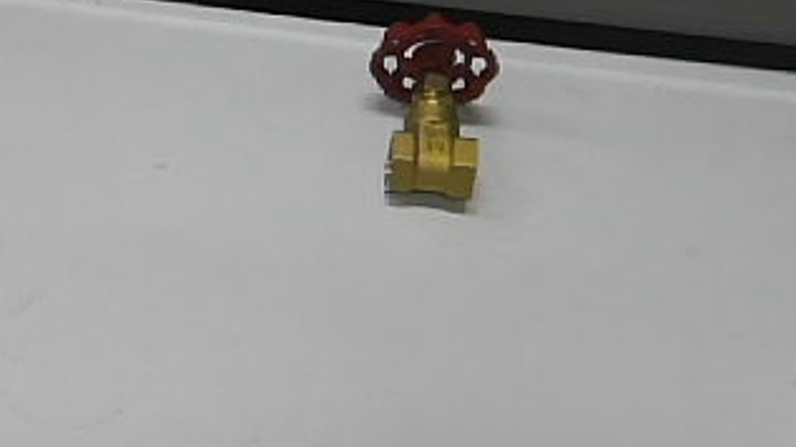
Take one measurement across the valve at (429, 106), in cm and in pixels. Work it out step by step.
Real span ≈ 7.2 cm
Edge pixels: (420, 192), (440, 15)
Apparent span = √((440 − 420)² + (192 − 15)²) = 178 px
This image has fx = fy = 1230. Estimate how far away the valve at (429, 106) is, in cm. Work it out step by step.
Distance from the camera = focal length × real span ÷ apparent span = 1230 × 7.2 ÷ 178 = 49.8 cm
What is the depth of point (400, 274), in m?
0.459
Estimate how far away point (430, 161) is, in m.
0.475
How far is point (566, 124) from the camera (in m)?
0.533
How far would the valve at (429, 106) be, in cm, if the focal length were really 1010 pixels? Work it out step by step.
Distance from the camera = focal length × real span ÷ apparent span = 1010 × 7.2 ÷ 178 = 40.9 cm
